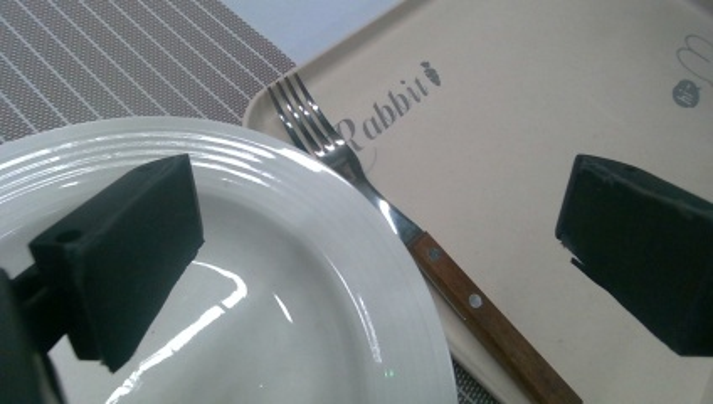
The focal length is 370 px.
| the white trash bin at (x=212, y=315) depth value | not visible |
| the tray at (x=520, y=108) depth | 9.0 in |
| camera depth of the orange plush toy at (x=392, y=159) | orange plush toy not found |
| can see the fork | yes |
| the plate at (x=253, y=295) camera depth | 6.0 in |
